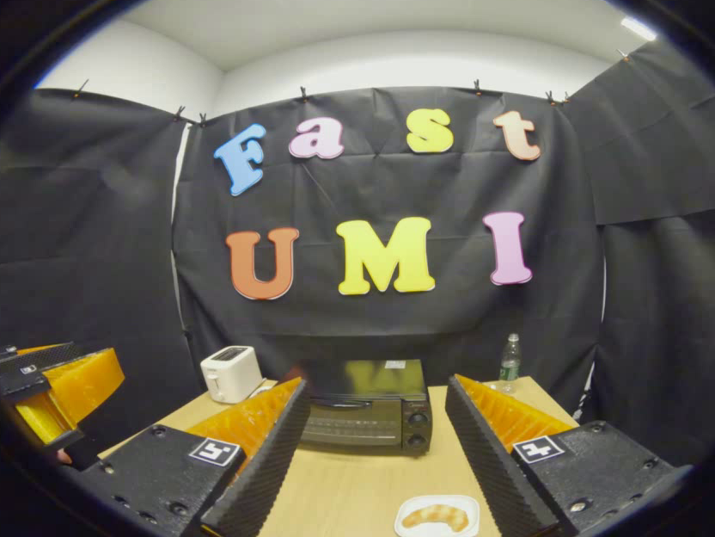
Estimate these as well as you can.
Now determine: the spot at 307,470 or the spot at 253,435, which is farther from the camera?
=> The spot at 307,470
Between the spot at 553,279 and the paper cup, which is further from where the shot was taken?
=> Paper cup not visible
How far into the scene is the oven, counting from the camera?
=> ~48.1 cm
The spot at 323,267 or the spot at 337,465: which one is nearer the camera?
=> The spot at 337,465
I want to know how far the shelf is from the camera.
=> Can't see any shelf
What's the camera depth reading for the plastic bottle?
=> ~72.0 cm
